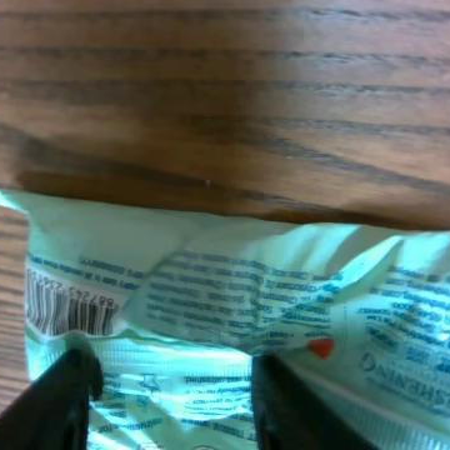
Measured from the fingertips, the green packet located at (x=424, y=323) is 55 mm away.
